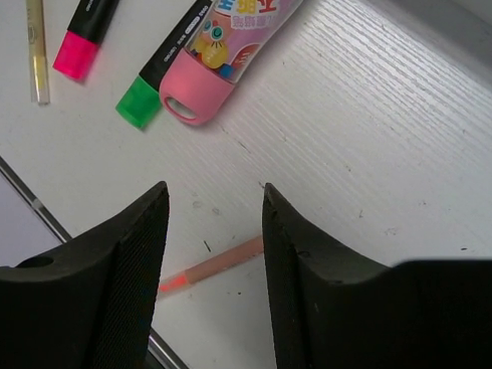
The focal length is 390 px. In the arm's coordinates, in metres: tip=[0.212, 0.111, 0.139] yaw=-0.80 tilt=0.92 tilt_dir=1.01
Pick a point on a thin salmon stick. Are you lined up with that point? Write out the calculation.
Thin salmon stick: at (216, 265)
Spot straight below the gripper: (277, 171)
Gap right in the picture: about -0.044 m
Gap up in the picture: about -0.070 m
Picture right, in the arm's axes = (cos(yaw), sin(yaw)) = (cos(-0.80), sin(-0.80)) = (0.697, -0.717)
Picture up, in the arm's axes = (-sin(yaw), cos(yaw)) = (0.717, 0.697)
Move = gap right * picture right + gap up * picture up = -0.044 * (0.697, -0.717) + (-0.070) * (0.717, 0.697) = (-0.081, -0.017) m
Target = tip + move = (0.212, 0.111) + (-0.081, -0.017) = (0.131, 0.094) m
Length of the move = sqrt((-0.081)^2 + (-0.017)^2) = 0.083 m
Lined up (within 0.02 m)? 0.083 >= 0.02, so no
